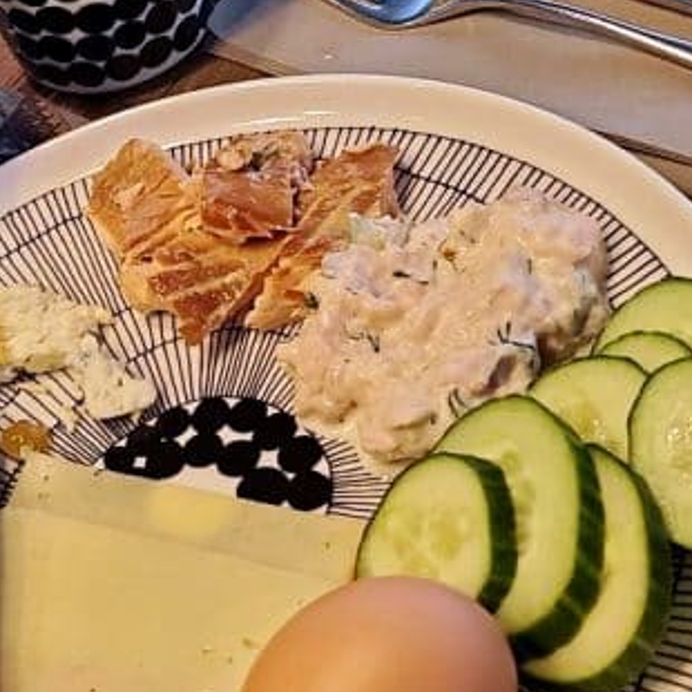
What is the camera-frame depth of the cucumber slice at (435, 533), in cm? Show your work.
Opposite edges: (361, 534), (514, 575)
Physical size parallel to the image plane ≈ 3.4 cm
Apparent size = √((514 - 361)² + (575 - 534)²) = 158 px
Focal length ≈ 1530 px
Depth = focal length × physical size / apparent size = 1530 × 3.4 / 158 = 32.9 cm
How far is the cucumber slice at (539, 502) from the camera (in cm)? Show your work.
Opposite edges: (483, 404), (571, 638)
Physical size parallel to the image plane ≈ 5.2 cm
Apparent size = √((571 - 483)² + (638 - 404)²) = 250 px
Depth = focal length × physical size / apparent size = 1530 × 5.2 / 250 = 31.8 cm
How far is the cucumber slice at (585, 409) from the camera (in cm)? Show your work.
Opposite edges: (531, 388), (631, 411)
Physical size parallel to the image plane ≈ 2.3 cm
Apparent size = √((631 - 531)² + (411 - 388)²) = 103 px
Depth = focal length × physical size / apparent size = 1530 × 2.3 / 103 = 34.2 cm
